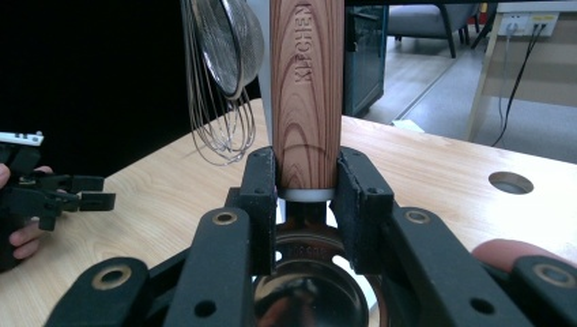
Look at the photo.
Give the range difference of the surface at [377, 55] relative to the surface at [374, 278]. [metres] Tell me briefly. 1.832m behind.
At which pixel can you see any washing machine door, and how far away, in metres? No washing machine door in view, so I can't say.
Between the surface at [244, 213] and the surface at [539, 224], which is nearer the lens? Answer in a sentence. The surface at [244, 213] is closer.
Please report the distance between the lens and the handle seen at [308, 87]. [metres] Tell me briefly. Approximately 0.093m.
